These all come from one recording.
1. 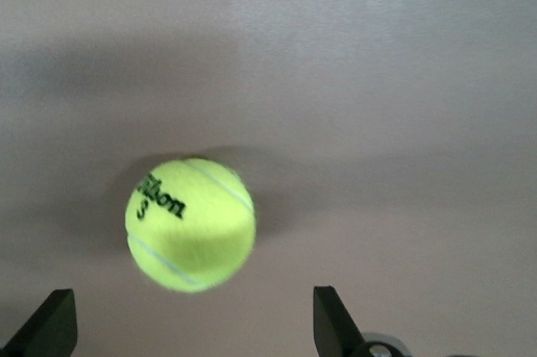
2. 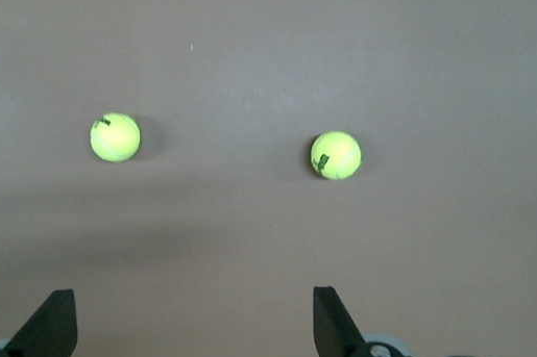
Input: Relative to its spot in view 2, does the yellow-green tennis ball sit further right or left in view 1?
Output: Left.
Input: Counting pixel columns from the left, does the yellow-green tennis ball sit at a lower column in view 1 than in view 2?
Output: Yes.
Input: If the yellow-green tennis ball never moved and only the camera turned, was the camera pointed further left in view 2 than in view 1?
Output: Yes.
